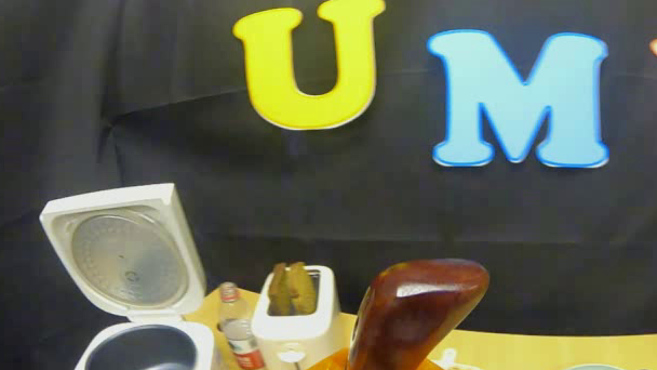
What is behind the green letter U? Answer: The U is yellow; a black cloth is behind it.
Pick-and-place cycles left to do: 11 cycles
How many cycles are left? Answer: There are 11 cycles left.
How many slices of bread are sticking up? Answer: There are two slices sticking up.
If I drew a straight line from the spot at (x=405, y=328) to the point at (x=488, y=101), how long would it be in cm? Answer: about 60.5 cm
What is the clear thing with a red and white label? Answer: A plastic bottle.
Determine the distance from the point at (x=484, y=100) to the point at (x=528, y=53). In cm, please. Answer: about 13.8 cm
